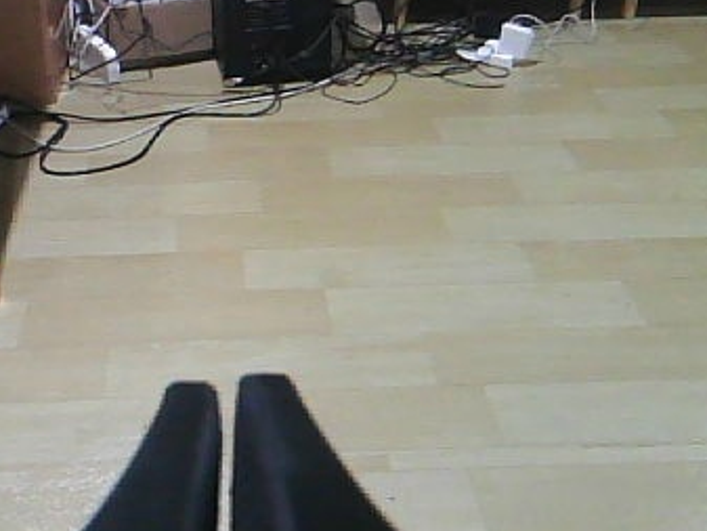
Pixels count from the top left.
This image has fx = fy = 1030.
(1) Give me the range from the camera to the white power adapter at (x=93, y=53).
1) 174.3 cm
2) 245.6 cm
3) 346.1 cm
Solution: 2
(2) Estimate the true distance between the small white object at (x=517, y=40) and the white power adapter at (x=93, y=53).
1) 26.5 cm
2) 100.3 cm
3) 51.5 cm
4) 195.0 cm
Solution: 2
